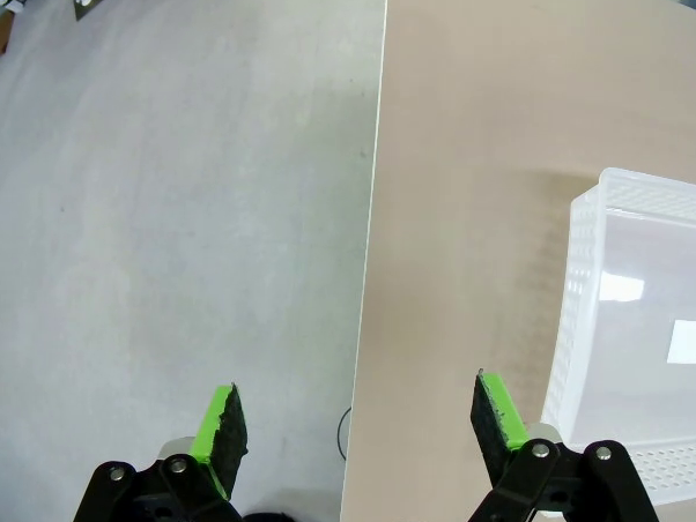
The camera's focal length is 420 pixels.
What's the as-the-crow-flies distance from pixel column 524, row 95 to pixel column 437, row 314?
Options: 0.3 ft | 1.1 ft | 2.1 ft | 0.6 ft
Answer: 0.6 ft
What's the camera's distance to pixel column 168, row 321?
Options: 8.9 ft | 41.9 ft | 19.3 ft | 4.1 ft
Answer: 4.1 ft
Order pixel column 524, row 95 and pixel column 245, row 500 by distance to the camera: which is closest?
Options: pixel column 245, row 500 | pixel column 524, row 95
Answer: pixel column 524, row 95
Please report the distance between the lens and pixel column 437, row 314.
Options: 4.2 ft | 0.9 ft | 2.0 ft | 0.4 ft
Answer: 0.9 ft
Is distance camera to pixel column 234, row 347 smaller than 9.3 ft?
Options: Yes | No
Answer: Yes
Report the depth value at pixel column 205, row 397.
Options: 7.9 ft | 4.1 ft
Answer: 4.1 ft
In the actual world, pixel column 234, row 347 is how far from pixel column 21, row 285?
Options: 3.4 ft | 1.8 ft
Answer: 3.4 ft
